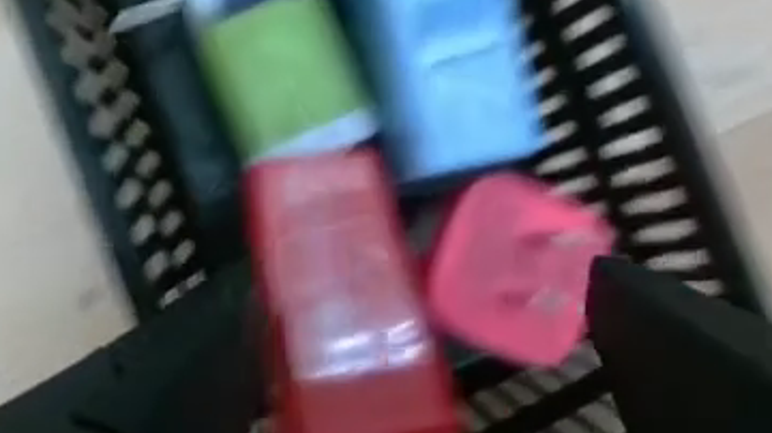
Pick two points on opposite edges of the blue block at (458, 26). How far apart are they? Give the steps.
Real size ≈ 3.3 cm
Opposite edges: (358, 46), (518, 15)
Size in the image = sqrt((518 - 358)^2 + (46 - 15)^2) = 163 px
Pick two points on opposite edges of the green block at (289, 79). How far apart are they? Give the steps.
Real size ≈ 2.8 cm
Opposite edges: (222, 107), (349, 56)
Size in the image = sqrt((349 - 222)^2 + (107 - 56)^2) = 137 px
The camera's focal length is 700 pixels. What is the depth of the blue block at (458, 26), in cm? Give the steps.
Depth = focal length * real size / size in the image = 700 * 3.3 / 163 = 14.2 cm
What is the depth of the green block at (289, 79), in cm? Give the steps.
Depth = focal length * real size / size in the image = 700 * 2.8 / 137 = 14.3 cm
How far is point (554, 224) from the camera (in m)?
0.14
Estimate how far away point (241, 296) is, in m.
0.09
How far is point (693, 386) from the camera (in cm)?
7.8
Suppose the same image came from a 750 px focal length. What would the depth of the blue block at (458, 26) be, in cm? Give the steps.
Depth = focal length * real size / size in the image = 750 * 3.3 / 163 = 15.2 cm
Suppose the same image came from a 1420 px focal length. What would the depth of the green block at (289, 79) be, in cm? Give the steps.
Depth = focal length * real size / size in the image = 1420 * 2.8 / 137 = 29.0 cm
